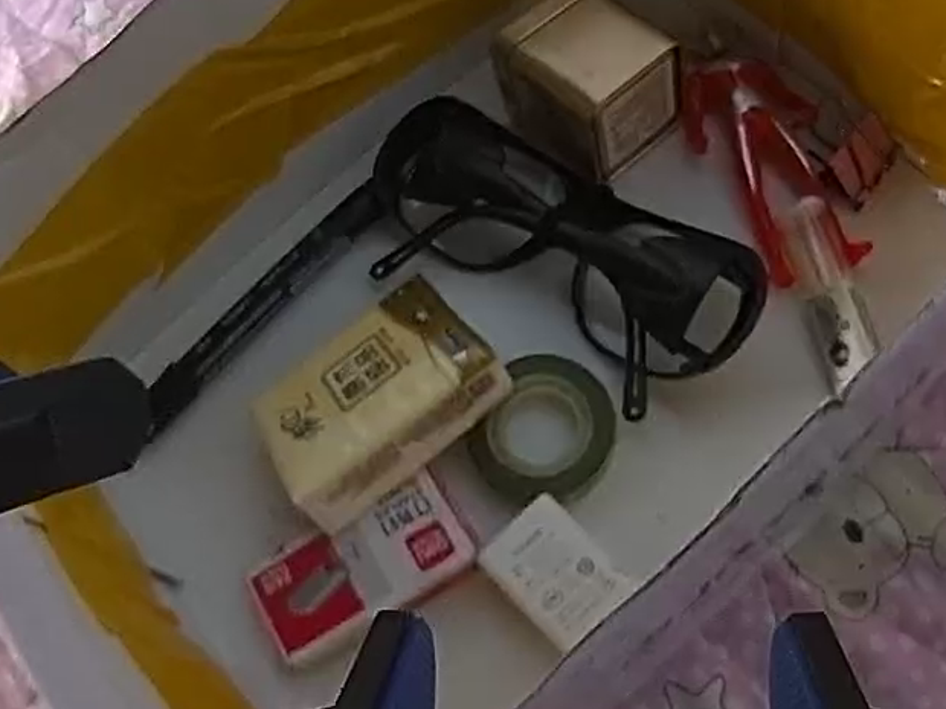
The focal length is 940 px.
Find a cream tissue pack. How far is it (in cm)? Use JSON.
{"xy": [370, 406], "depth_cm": 27.6}
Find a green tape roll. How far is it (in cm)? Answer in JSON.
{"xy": [545, 429], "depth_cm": 30.2}
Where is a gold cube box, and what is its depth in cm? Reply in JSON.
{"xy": [591, 78], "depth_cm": 30.0}
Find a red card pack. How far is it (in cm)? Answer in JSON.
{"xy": [308, 604], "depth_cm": 27.7}
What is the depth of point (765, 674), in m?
0.27
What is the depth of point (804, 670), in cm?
10.3
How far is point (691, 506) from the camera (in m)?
0.29
